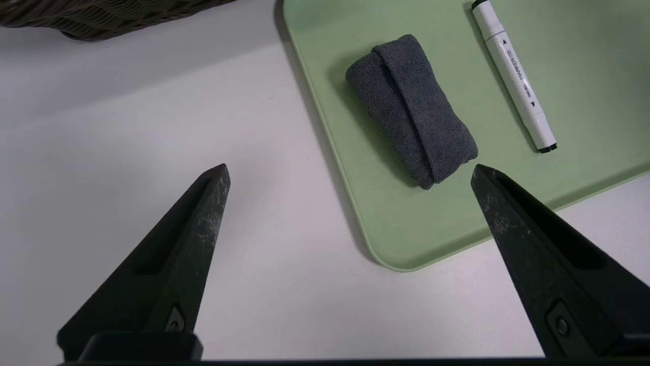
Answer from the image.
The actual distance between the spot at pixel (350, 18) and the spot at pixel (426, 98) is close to 11 cm.
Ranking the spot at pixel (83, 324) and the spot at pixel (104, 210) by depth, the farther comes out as the spot at pixel (104, 210).
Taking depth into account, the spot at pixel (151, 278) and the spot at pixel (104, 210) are 24 cm apart.
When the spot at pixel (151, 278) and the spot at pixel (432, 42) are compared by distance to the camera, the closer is the spot at pixel (151, 278).
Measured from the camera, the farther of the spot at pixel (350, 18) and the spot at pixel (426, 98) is the spot at pixel (350, 18).
